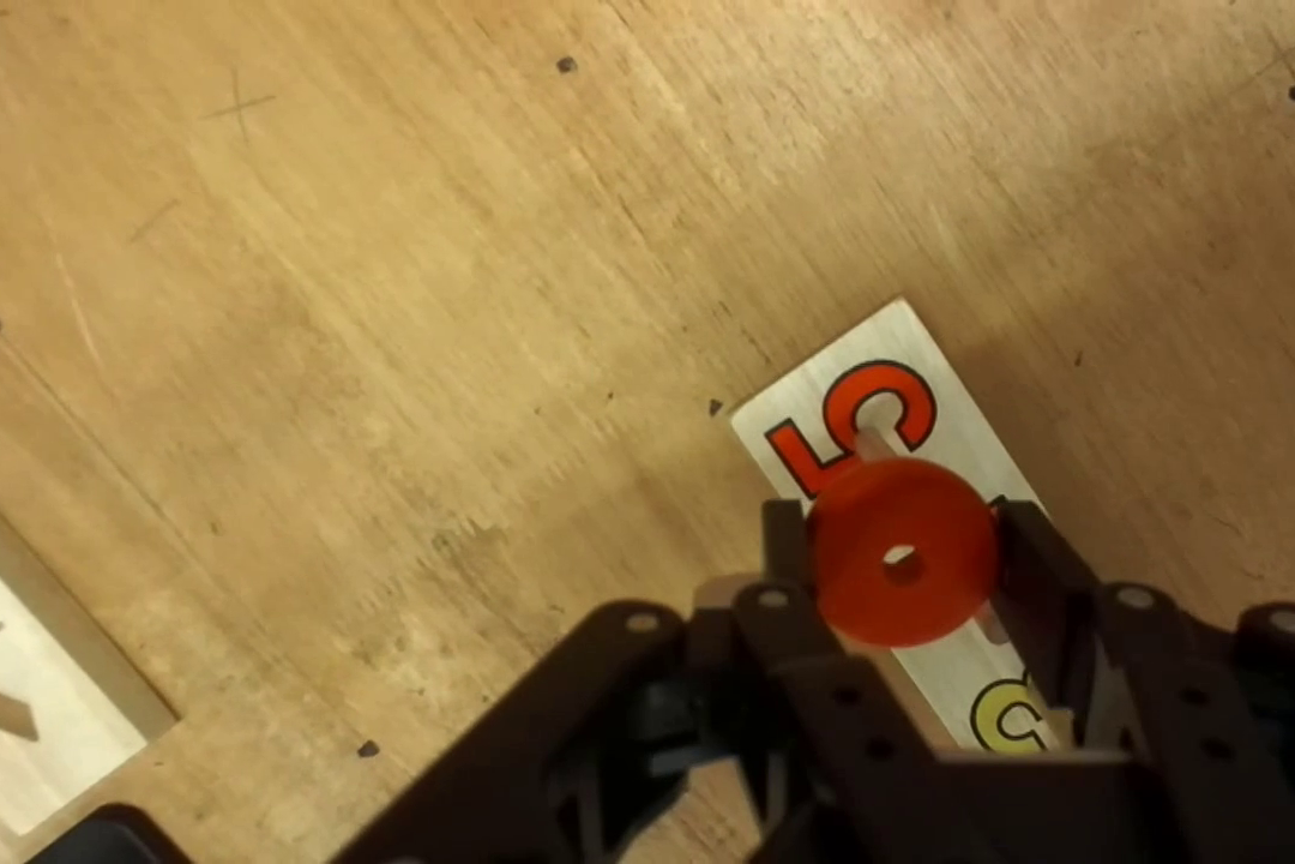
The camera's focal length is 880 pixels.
the red disc broader than 6.8 centimetres
[1] No
[2] Yes
[1] No

I'd like the distance from the camera to the red disc.
[1] 114.2 centimetres
[2] 59.1 centimetres
[3] 15.8 centimetres
[4] 30.6 centimetres
[3] 15.8 centimetres

